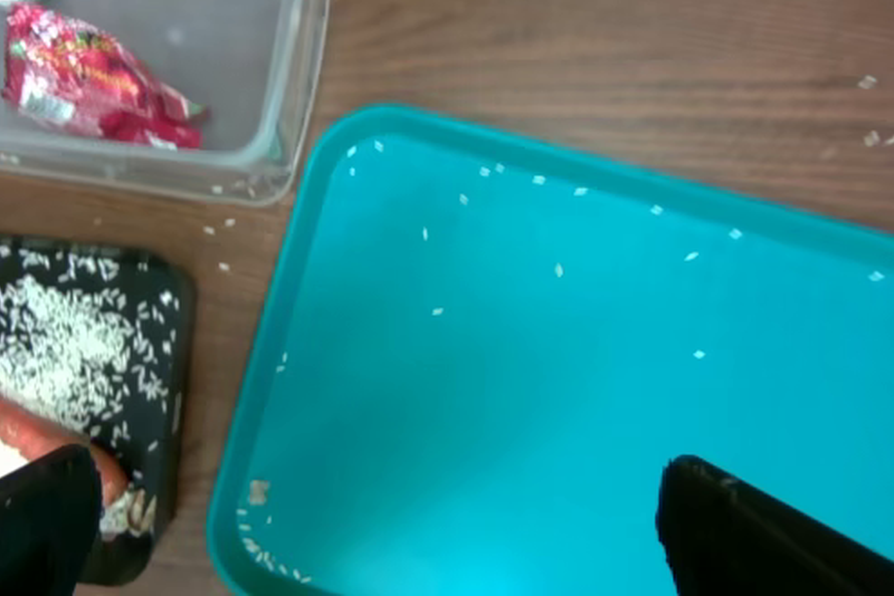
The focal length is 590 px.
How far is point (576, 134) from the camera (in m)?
0.348
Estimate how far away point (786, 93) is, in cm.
34.0
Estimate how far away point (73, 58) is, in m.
0.340
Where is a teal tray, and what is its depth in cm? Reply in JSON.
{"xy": [558, 317], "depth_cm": 34.1}
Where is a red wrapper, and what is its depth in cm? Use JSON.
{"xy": [84, 87], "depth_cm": 34.2}
